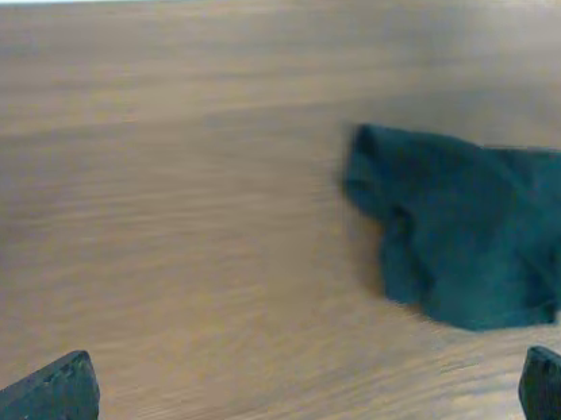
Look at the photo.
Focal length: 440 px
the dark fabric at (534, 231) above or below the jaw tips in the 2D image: Above.
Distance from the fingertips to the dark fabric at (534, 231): 0.337 meters.
